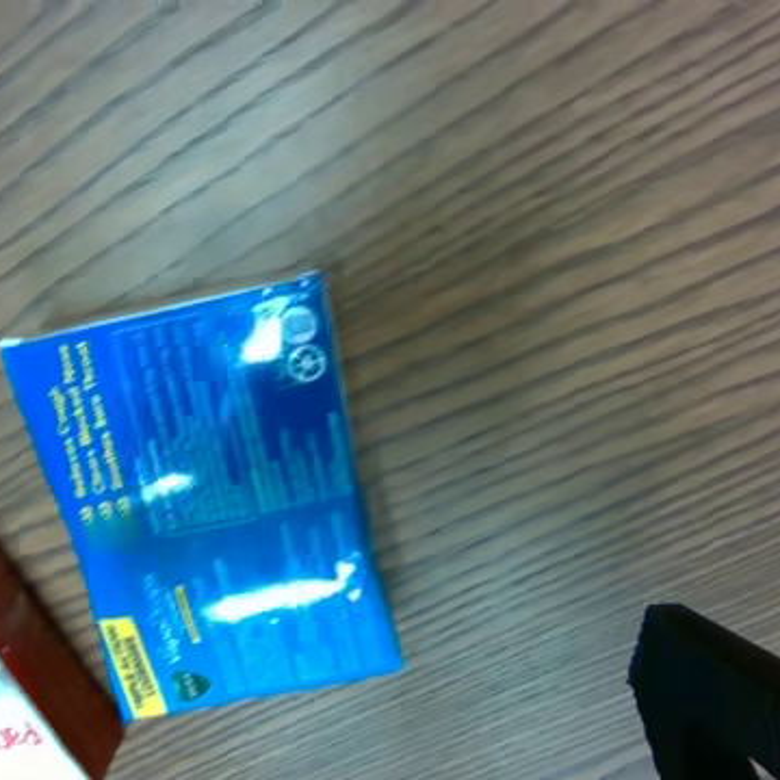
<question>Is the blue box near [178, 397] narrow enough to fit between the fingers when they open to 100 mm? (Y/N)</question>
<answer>Y</answer>
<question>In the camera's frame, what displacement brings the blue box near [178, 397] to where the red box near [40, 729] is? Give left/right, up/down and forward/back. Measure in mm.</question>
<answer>Left 45 mm, then down 96 mm, then forward 30 mm</answer>
